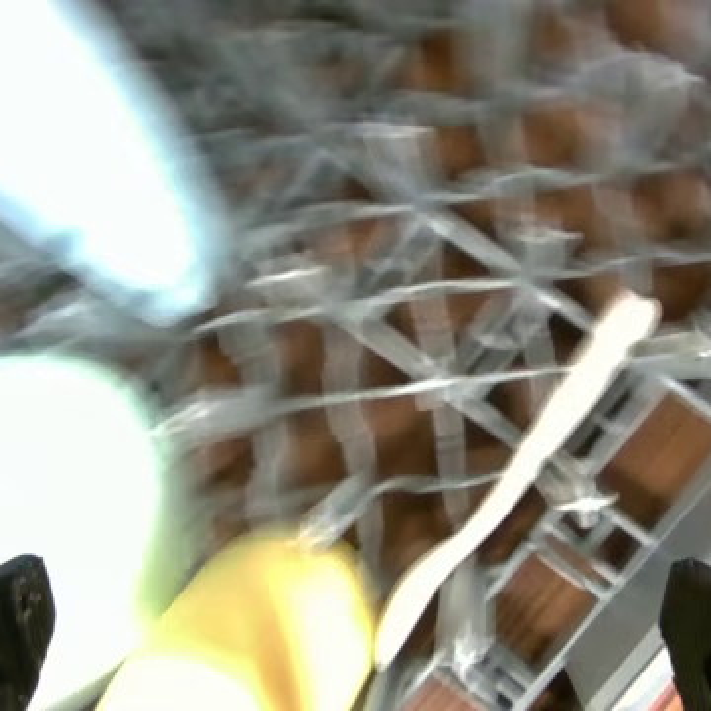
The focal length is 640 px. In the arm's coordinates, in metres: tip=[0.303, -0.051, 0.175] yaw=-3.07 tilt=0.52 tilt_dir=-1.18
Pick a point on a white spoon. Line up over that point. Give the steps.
White spoon: at (522, 474)
Where the gripper would land: (434, 464)
Offset right in the image ≈ 0.035 m
Offset up in the image ≈ -0.004 m
Image right, in the arm's axes = (cos(yaw), sin(yaw)) = (cos(-3.07), sin(-3.07)) = (-0.997, -0.072)
Image up, in the arm's axes = (-sin(yaw), cos(yaw)) = (0.072, -0.997)
Move = offset right × image right + offset up × image up = 0.035 × (-0.997, -0.072) + (-0.004) × (0.072, -0.997) = (-0.035, 0.001) m
New position = tip + move = (0.303, -0.051) + (-0.035, 0.001) = (0.268, -0.050) m
Distance to move = √((-0.035)² + 0.001²) = 0.035 m
Already lined up (within 0.02 m)? 0.035 ≥ 0.02, so no
